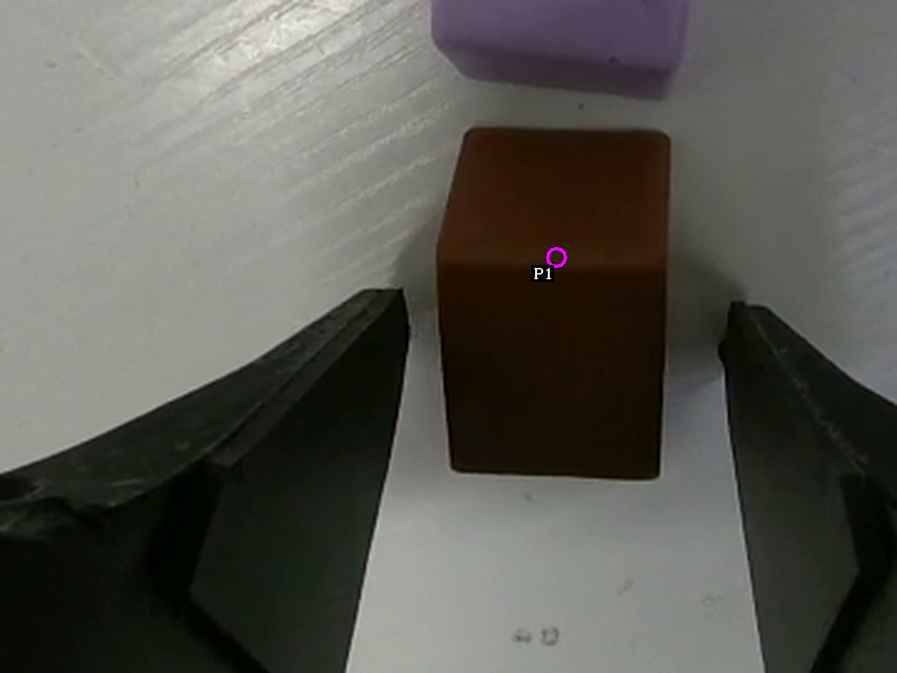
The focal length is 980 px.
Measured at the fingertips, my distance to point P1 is 30 mm.
